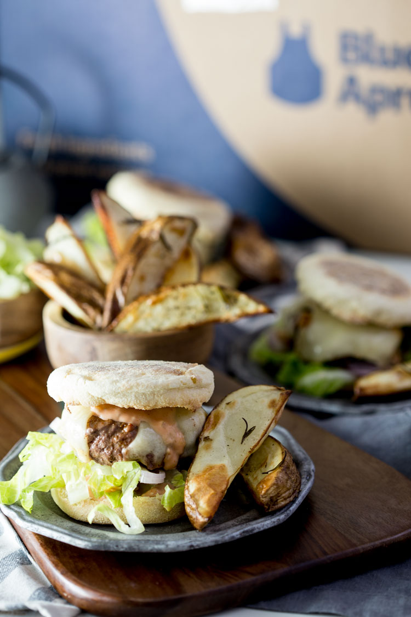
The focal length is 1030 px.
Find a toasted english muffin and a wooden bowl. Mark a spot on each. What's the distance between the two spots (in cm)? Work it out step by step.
Toasted english muffin: pixel (132, 384), depth ≈ 53.6 cm
Wooden bowl: pixel (120, 343), depth ≈ 69.4 cm
Gap in the image plane ≈ 2.5 cm
Depth gap = 69.4 - 53.6 = 15.8 cm
Distance = √(gap in the image plane² + depth gap²) = √(2.5² + 15.8²) = 16.0 cm
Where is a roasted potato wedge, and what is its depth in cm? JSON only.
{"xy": [186, 309], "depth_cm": 69.5}
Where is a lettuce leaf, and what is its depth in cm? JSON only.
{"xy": [300, 369], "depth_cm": 81.3}
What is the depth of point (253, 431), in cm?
56.7
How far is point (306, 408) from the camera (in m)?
0.756
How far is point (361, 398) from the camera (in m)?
0.760
